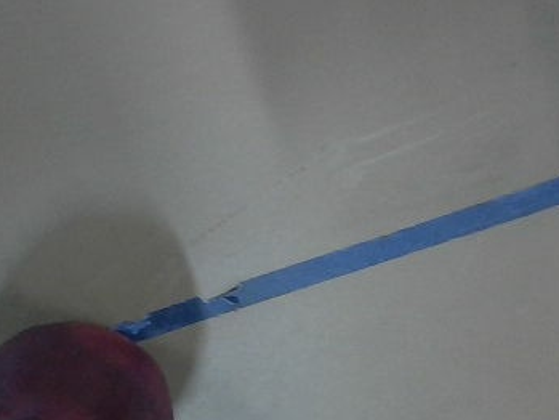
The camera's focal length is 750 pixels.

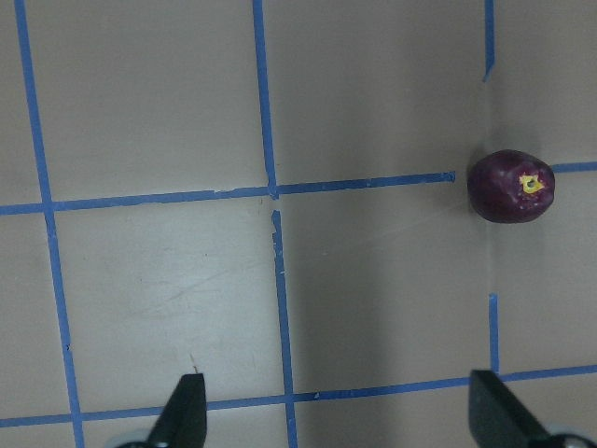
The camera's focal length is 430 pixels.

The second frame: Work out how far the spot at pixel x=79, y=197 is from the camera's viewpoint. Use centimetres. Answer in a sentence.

The spot at pixel x=79, y=197 has a depth from the camera of 45.8 cm.

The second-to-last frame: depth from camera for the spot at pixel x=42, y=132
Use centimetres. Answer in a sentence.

The estimated depth of the spot at pixel x=42, y=132 from the camera is 24.9 cm.

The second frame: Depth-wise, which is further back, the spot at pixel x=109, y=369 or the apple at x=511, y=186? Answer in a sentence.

Of the pair the spot at pixel x=109, y=369 and the apple at x=511, y=186, the one farther out is the spot at pixel x=109, y=369.

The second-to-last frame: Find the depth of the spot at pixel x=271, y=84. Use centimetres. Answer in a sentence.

Measured from the camera, the spot at pixel x=271, y=84 is 24.7 cm away.

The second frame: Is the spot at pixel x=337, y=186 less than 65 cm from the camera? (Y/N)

Y

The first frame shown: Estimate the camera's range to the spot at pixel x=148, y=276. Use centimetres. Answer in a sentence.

The estimated depth of the spot at pixel x=148, y=276 from the camera is 26.7 cm.

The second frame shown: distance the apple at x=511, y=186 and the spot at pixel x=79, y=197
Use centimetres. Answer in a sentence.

The distance separating the apple at x=511, y=186 and the spot at pixel x=79, y=197 is roughly 43.3 cm.

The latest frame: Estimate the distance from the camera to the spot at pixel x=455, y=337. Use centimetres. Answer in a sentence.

Along the camera's viewing axis, the spot at pixel x=455, y=337 is 49.4 cm out.

